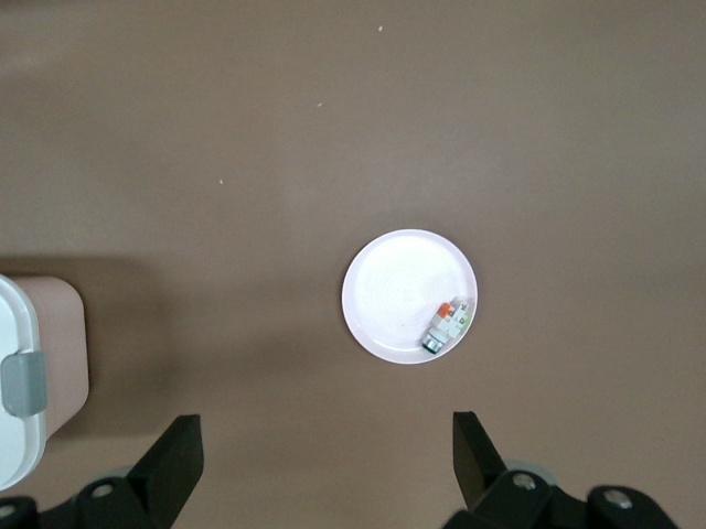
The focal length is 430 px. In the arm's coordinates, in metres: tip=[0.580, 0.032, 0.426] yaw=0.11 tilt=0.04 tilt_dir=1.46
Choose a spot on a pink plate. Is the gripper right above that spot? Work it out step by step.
Pink plate: pixel (386, 287)
Spot straight below the gripper: (341, 288)
Gap right in the picture ~ 0.062 m
Gap up in the picture ~ -0.001 m
Picture right, in the arm's axes = (cos(yaw), sin(yaw)) = (cos(0.11), sin(0.11)) = (0.994, 0.110)
Picture up, in the arm's axes = (-sin(yaw), cos(yaw)) = (-0.110, 0.994)
Move = gap right * picture right + gap up * picture up = 0.062 * (0.994, 0.110) + (-0.001) * (-0.110, 0.994) = (0.062, 0.006) m
New position = tip + move = (0.580, 0.032) + (0.062, 0.006) = (0.642, 0.038) m
Distance to move = sqrt(0.062**2 + 0.006**2) = 0.062 m
Lined up (within 0.02 m)? 0.062 >= 0.02, so no
